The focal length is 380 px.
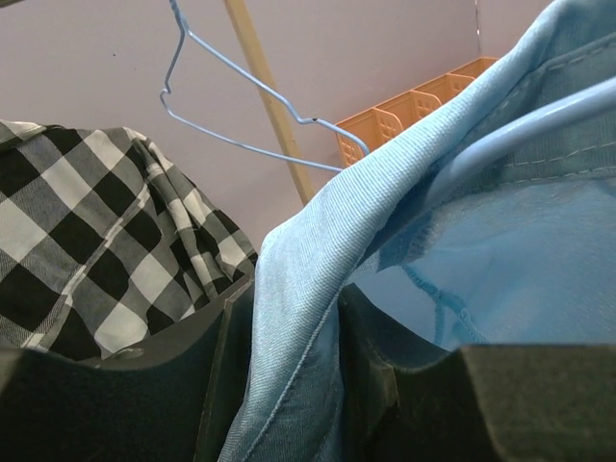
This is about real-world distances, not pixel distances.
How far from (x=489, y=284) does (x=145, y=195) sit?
402 millimetres

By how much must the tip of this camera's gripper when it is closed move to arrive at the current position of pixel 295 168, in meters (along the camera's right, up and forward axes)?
(-0.011, 0.098, 0.297)

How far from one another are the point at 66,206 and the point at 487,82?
36.9 cm

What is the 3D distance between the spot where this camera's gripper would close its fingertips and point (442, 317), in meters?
0.088

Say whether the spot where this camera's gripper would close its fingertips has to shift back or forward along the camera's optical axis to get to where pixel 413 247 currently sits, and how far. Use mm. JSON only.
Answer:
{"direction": "back", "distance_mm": 19}

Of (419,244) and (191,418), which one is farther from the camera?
(419,244)

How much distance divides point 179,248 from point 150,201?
0.221 ft

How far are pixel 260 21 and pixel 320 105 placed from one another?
165 millimetres

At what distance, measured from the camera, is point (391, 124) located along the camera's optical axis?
649 mm

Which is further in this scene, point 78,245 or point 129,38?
point 129,38

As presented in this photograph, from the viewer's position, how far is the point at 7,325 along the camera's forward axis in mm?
264

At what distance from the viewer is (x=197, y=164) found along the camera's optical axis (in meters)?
0.635

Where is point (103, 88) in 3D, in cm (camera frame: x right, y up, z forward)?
(-29.7, 21.1, 53.4)

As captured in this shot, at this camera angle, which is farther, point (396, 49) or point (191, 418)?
point (396, 49)

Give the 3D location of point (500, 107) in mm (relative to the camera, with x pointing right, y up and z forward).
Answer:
(52, 35, 102)

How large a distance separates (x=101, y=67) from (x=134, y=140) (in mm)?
138

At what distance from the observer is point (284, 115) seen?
0.413 meters

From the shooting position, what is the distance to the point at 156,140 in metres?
0.594

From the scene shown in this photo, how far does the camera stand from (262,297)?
0.118 metres

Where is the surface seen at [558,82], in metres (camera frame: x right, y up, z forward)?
(0.070, 0.043, 0.106)

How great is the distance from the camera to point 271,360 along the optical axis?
101 mm

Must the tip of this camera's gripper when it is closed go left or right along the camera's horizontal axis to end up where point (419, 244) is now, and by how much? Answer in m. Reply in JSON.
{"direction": "right", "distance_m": 0.044}

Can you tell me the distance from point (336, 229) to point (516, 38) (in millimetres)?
761

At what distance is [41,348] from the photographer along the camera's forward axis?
0.909 ft

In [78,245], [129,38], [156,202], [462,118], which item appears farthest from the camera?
[129,38]

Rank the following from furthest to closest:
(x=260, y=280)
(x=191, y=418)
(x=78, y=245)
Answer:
(x=78, y=245), (x=260, y=280), (x=191, y=418)

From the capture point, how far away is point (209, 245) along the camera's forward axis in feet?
1.626
